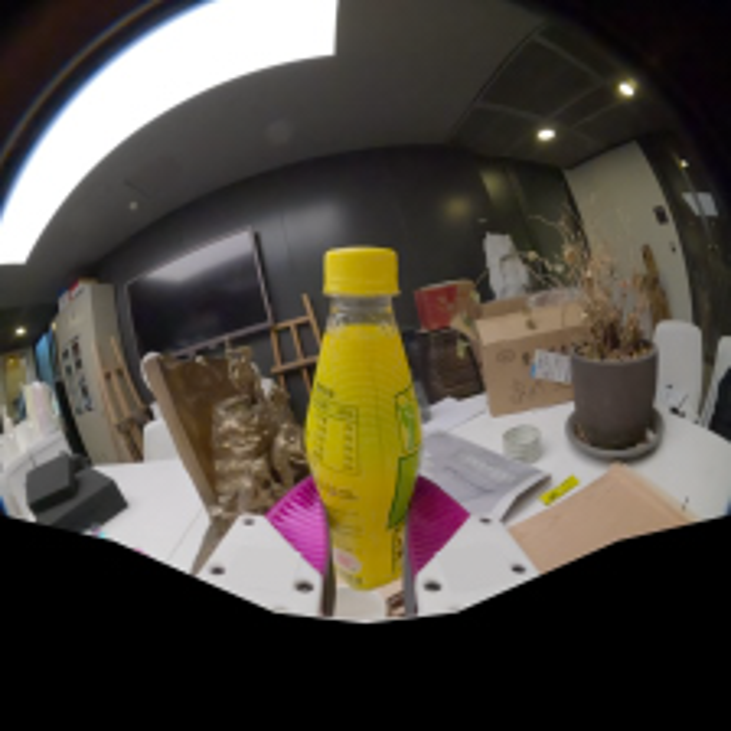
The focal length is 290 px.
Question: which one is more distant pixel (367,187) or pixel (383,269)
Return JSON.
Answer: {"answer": "pixel (367,187)"}

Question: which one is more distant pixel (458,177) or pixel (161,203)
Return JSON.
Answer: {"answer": "pixel (458,177)"}

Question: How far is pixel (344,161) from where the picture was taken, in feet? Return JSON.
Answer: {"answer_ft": 7.1}

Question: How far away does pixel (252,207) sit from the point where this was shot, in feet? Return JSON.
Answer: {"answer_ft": 7.1}

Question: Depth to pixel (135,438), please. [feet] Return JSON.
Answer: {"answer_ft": 6.6}

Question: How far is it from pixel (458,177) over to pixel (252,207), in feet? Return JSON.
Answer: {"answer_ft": 6.6}

